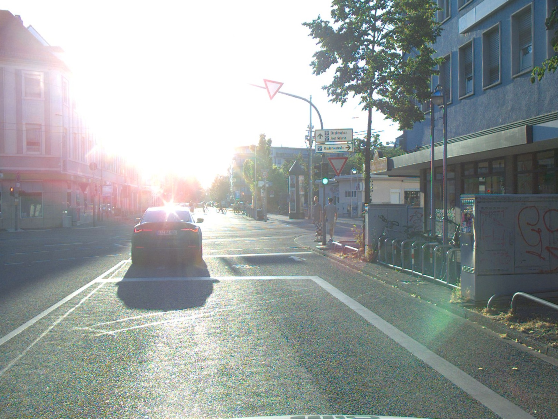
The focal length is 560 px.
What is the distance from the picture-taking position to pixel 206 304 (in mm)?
8861

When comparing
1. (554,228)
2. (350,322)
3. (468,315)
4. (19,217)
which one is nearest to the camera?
(350,322)

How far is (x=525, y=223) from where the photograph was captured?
8.79 meters

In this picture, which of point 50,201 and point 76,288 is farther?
point 50,201

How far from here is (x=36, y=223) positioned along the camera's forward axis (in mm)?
40567

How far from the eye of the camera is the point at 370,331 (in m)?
7.05

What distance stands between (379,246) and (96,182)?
41.9 metres

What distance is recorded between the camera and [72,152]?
44.4 metres

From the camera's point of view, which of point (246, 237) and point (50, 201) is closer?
point (246, 237)

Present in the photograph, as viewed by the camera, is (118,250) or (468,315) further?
(118,250)

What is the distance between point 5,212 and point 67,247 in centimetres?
2056

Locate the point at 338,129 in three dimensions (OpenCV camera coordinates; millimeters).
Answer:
(2317, -3004, 21940)

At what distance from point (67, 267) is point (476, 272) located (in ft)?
34.9

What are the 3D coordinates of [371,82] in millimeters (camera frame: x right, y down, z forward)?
(2551, -3327, 15407)

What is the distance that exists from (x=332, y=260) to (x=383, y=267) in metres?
2.96

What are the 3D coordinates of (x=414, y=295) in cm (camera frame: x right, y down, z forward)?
(241, 145, 992)

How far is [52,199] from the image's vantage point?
41079 mm

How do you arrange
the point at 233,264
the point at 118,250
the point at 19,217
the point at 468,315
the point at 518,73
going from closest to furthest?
the point at 468,315 < the point at 233,264 < the point at 518,73 < the point at 118,250 < the point at 19,217

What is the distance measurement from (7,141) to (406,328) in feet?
127

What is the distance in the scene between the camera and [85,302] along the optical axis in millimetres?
9298

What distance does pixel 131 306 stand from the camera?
8.76 meters

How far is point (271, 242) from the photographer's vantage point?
77.4ft

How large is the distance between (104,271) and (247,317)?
6978 mm
